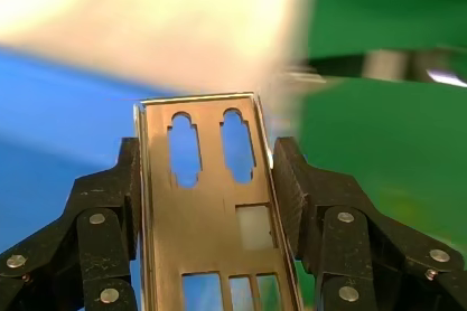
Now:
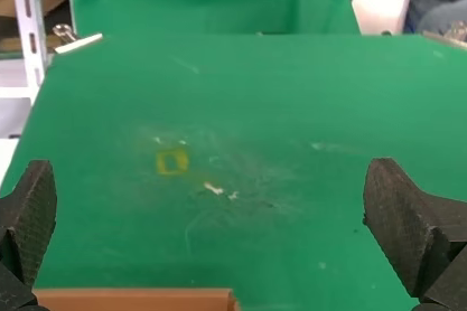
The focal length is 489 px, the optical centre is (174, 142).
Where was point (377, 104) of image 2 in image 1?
out of view
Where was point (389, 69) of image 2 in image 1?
out of view
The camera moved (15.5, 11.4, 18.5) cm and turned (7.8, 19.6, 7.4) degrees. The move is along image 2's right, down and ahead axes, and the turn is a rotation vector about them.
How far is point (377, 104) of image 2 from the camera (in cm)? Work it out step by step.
In image 1: out of view, so can't triangulate
Estimated depth ≈ 57.2 cm
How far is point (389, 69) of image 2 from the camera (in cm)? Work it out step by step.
In image 1: out of view, so can't triangulate
Estimated depth ≈ 63.6 cm
